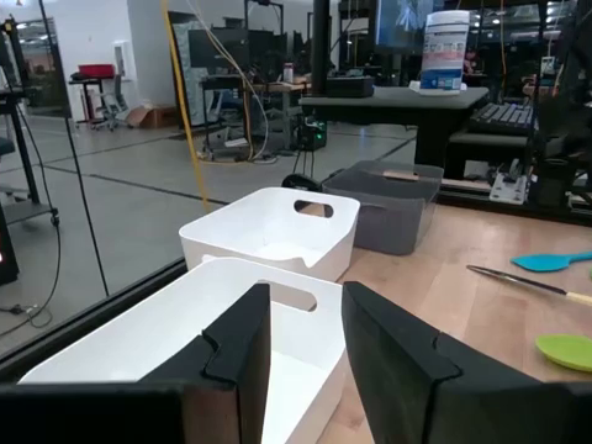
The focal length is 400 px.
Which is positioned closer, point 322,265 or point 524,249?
point 322,265

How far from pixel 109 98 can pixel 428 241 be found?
6.517 metres

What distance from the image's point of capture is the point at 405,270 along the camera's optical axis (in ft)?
1.655

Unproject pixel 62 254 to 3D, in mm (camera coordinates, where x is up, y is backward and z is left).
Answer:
(-206, -2397, 1472)

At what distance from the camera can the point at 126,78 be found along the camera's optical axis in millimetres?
5925

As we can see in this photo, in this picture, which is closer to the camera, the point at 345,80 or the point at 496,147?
the point at 496,147

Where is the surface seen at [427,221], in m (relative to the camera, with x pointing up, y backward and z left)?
(0.001, -0.585, -0.186)

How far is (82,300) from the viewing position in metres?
1.928

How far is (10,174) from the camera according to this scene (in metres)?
3.451

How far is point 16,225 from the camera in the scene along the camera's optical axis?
111.77 inches

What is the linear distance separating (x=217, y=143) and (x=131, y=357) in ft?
16.675

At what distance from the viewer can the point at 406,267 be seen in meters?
0.515

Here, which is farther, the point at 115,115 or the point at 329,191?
the point at 115,115

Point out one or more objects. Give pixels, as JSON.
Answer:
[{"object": "white tray", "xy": [176, 339]}]

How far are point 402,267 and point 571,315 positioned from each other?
6.93 inches

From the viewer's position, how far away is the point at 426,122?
1078 mm

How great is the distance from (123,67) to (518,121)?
240.11 inches

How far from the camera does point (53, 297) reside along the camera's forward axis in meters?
1.947
